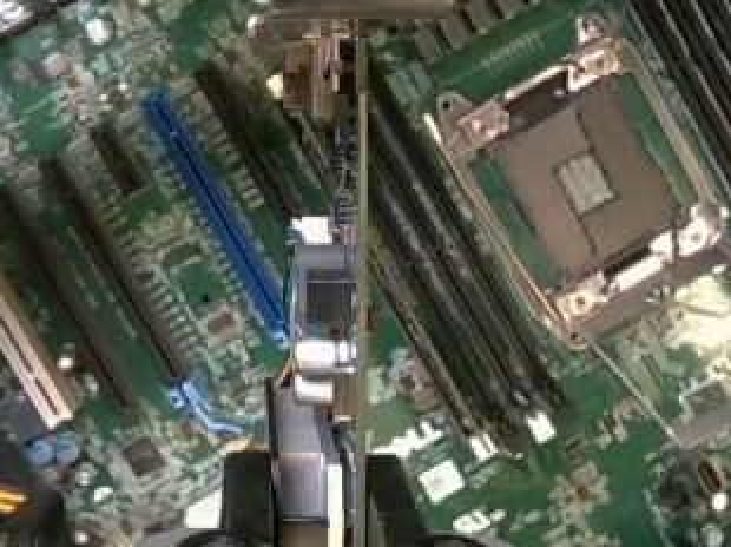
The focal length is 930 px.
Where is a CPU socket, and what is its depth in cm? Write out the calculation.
Location: (578, 170)
Edges: (527, 78), (647, 296)
Span in the image = √((647 − 527)² + (296 − 78)²) = 249 px
Real span ≈ 8.5 cm
Distance from the camera = focal length × real span ÷ span in the image = 930 × 8.5 ÷ 249 = 31.7 cm
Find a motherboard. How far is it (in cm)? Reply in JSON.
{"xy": [647, 347], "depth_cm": 32.5}
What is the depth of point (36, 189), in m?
0.324
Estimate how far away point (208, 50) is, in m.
0.321
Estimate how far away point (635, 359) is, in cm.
32.5
